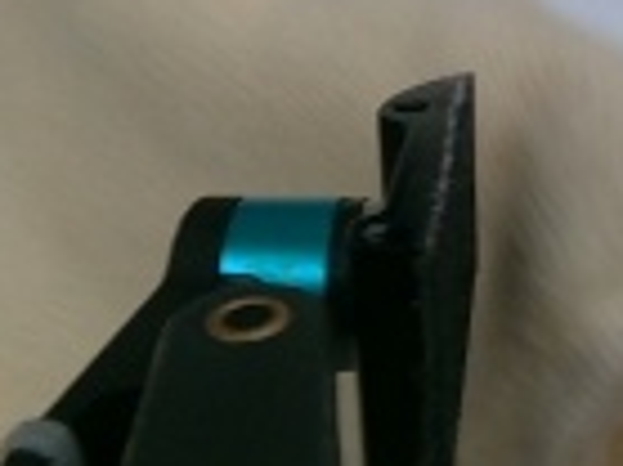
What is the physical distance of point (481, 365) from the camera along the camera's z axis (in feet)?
0.383

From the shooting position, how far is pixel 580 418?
9.6 centimetres

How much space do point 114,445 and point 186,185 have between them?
0.109m

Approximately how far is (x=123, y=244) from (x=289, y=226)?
11.6cm

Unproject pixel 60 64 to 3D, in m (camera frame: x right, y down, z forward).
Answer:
(-0.046, -0.032, 0.194)

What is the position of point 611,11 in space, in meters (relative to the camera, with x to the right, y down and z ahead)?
(0.072, -0.053, 0.224)

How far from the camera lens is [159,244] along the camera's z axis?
0.615 ft

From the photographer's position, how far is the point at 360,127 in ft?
0.515

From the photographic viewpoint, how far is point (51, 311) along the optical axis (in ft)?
0.626

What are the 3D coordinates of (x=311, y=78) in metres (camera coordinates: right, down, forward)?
(0.000, -0.025, 0.161)

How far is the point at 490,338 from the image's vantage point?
0.382 ft

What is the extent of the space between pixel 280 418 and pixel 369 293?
0.017 meters

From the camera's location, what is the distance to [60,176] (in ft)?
0.658

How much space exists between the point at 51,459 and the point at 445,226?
0.034 m

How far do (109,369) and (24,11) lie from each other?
14.2 centimetres

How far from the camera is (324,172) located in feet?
0.538

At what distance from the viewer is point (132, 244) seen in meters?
0.192

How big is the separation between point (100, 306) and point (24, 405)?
20 millimetres
